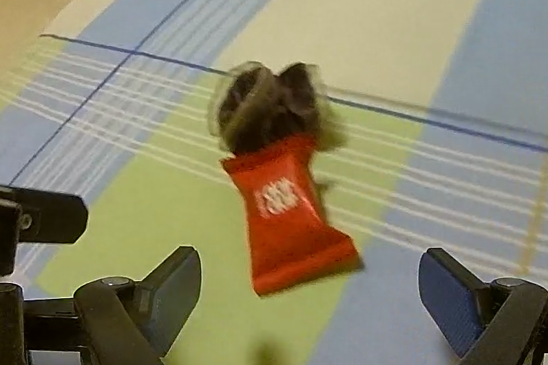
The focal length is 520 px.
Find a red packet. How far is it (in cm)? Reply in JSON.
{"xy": [293, 243], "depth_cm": 21.5}
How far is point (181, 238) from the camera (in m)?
0.24
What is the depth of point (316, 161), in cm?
26.6
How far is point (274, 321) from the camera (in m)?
0.21
